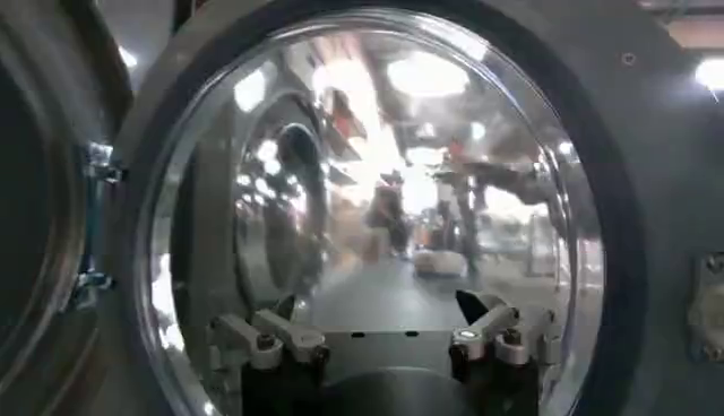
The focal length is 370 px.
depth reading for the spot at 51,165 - 365 millimetres
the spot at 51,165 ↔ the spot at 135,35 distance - 172 millimetres
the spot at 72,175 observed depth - 376 millimetres
